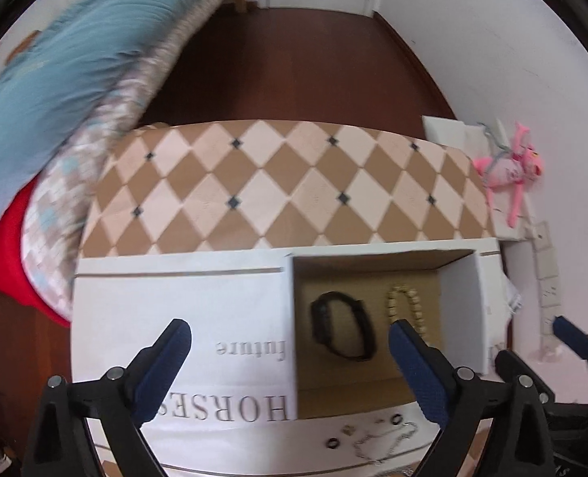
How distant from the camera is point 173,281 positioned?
0.230m

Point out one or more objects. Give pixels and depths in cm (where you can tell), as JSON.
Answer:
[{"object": "open cardboard box", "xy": [459, 298], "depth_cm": 20.4}, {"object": "beaded bracelet", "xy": [406, 308]}, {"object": "diamond-patterned table", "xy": [286, 185], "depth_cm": 27.2}, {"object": "silver chain", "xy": [383, 439]}, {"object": "black wristband", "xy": [343, 326], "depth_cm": 22.5}]

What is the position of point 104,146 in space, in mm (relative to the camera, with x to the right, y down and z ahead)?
(-309, -157, 299)

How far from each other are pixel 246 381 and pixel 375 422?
0.142 m

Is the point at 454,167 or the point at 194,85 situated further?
the point at 194,85

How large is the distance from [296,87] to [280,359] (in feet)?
3.538

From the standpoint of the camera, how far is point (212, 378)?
0.663 feet

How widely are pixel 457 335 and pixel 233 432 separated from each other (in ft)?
0.808

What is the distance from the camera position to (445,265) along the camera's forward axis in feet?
0.760

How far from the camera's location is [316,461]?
17.6 cm

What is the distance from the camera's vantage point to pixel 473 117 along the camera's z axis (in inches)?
29.60

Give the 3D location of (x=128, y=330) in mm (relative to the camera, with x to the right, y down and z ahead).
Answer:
(-176, 97, 208)

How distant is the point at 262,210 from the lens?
0.261m

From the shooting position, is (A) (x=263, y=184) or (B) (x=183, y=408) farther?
(A) (x=263, y=184)

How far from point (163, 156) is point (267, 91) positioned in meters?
0.848

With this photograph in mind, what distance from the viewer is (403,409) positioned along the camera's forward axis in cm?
19.8

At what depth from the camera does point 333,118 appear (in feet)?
2.967

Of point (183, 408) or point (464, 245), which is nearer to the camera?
point (183, 408)
